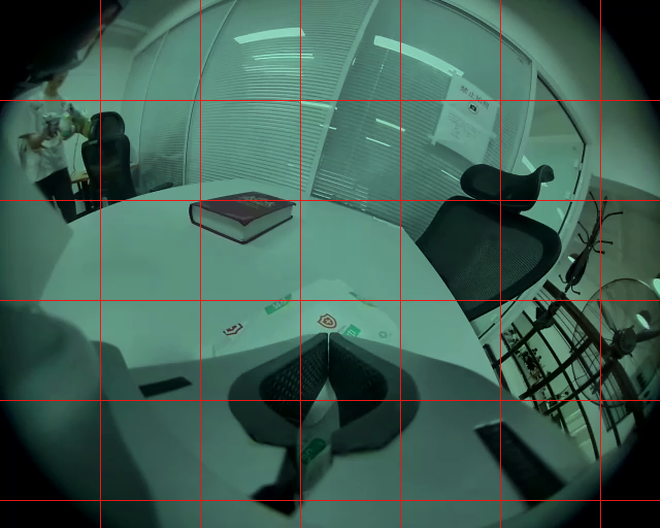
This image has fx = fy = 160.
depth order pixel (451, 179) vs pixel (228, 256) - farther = Pixel (451, 179).
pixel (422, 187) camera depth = 0.706 meters.
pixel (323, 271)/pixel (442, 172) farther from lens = Pixel (442, 172).
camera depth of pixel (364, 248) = 0.400 meters.
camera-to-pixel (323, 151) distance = 0.716 meters.
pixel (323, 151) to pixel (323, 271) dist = 0.740 meters.
